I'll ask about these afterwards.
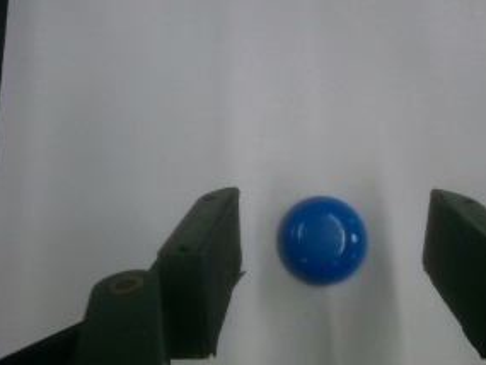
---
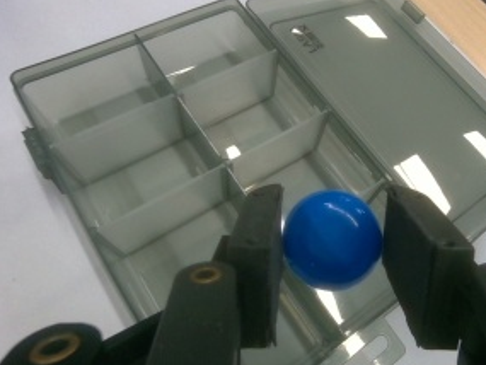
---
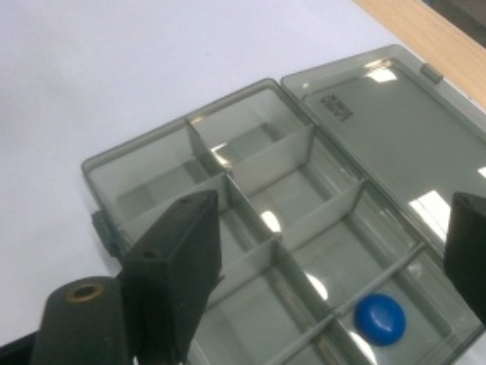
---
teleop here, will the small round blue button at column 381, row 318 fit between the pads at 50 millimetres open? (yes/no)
yes
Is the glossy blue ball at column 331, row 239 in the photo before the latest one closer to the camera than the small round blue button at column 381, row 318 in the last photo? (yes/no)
yes
